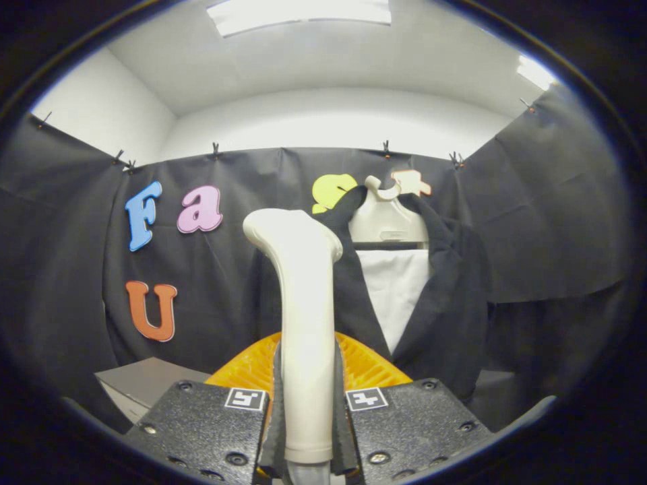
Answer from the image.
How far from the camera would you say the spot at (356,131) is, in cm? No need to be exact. 98 centimeters from the camera.
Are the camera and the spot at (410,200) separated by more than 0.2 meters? yes
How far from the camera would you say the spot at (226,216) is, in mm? Maybe 759 millimeters.
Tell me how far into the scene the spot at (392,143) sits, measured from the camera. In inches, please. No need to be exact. Estimated at 37 inches.
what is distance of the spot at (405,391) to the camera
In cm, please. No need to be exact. Estimated at 6 centimeters.
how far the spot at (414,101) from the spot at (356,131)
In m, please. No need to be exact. Estimated: 0.67 meters.
